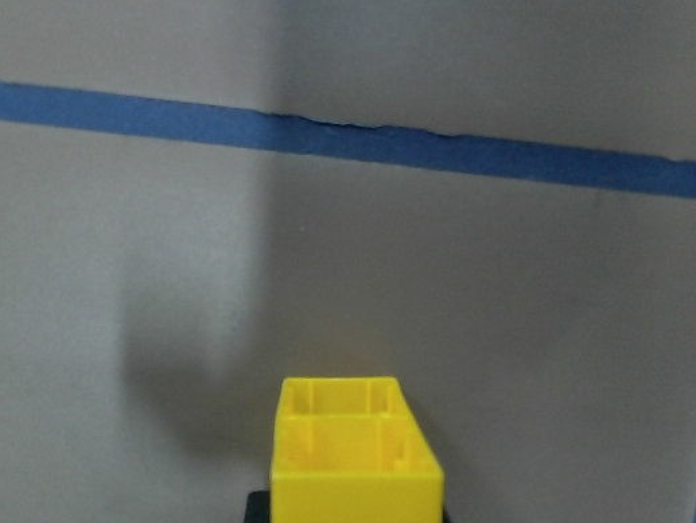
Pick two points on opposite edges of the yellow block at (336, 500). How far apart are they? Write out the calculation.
Real span ≈ 3.3 cm
Edge pixels: (272, 500), (442, 500)
Span in the image = 442 − 272 = 170 px
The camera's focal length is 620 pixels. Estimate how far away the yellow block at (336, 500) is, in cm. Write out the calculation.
Distance = focal length × real span ÷ span in the image = 620 × 3.3 ÷ 170 = 12.0 cm
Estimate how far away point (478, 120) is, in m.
0.17
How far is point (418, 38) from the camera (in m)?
0.16
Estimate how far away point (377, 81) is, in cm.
16.4
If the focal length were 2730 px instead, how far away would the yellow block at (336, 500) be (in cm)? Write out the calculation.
Distance = focal length × real span ÷ span in the image = 2730 × 3.3 ÷ 170 = 53.0 cm
